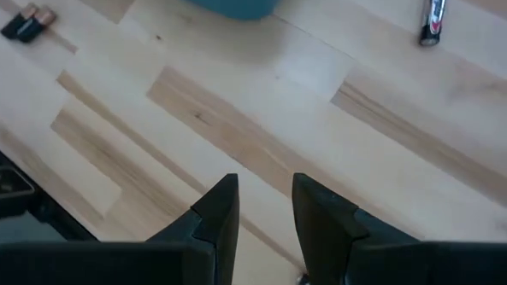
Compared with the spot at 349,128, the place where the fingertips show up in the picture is lower.
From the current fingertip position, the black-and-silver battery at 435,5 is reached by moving 151 millimeters right, 80 millimeters up and 154 millimeters forward.
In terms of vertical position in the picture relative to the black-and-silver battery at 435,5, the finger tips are further down.
